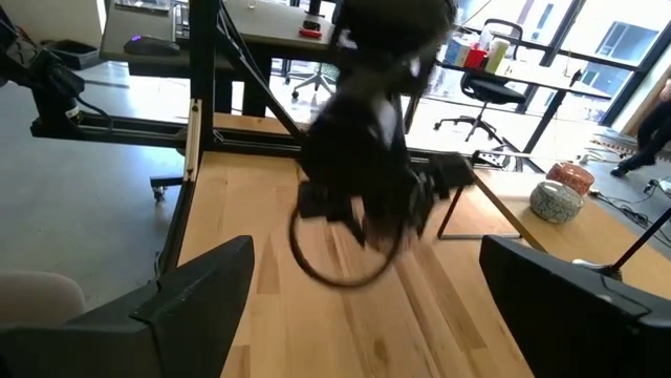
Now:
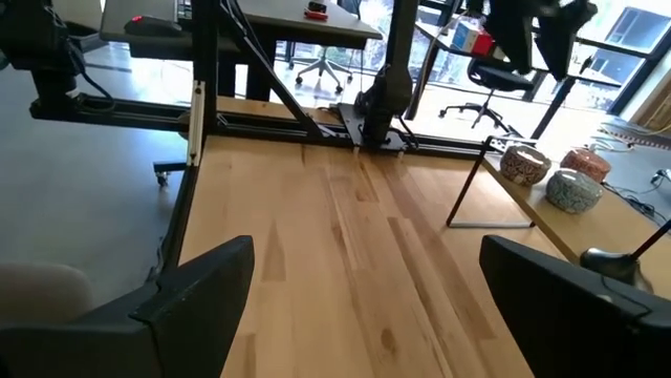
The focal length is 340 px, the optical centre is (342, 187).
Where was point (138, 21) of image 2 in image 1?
[137, 41]
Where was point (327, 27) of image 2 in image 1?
[321, 45]
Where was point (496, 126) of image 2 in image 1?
[490, 138]
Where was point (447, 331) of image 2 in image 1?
[438, 340]
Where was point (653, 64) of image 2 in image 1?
[642, 76]
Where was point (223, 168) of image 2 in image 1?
[220, 183]
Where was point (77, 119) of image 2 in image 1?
[76, 136]
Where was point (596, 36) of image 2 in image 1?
[585, 49]
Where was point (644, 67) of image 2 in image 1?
[633, 80]
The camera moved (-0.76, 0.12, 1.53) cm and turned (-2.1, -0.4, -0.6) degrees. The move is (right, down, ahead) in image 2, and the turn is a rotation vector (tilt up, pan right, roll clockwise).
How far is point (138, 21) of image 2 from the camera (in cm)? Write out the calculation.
Same point in image 1: (137, 41)
Lens distortion: small
Without the rotation = (137, 41) rotated by (2.1, 0.4, 0.6) degrees = (138, 24)
Parallax in y = 24 - 21 = 3 px, too small to triangulate
Depth ~ 84.0 cm
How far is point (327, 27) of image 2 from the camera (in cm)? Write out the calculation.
Same point in image 1: (321, 45)
Lens distortion: small
Without the rotation = (321, 45) rotated by (2.1, 0.4, 0.6) degrees = (325, 30)
Parallax in y = 30 - 27 = 3 px, too small to triangulate
Depth ~ 102.0 cm
